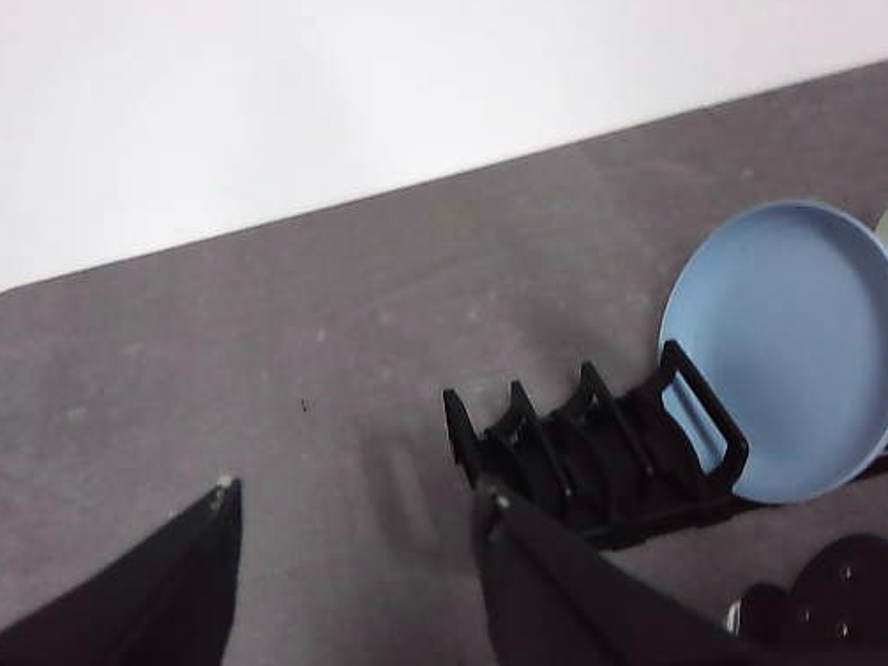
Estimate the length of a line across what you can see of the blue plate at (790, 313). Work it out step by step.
True span ≈ 19.3 cm
Opposite edges: (738, 218), (861, 469)
Span in the image = sqrt((861 - 738)^2 + (469 - 218)^2) = 280 px
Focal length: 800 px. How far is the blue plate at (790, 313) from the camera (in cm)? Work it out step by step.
Distance from the camera = focal length * true span / span in the image = 800 * 19.3 / 280 = 55.1 cm
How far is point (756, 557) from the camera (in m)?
0.551
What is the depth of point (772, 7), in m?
0.861
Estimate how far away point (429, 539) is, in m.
0.602
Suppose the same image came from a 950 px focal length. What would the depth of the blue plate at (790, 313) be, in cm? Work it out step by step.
Distance from the camera = focal length * true span / span in the image = 950 * 19.3 / 280 = 65.5 cm
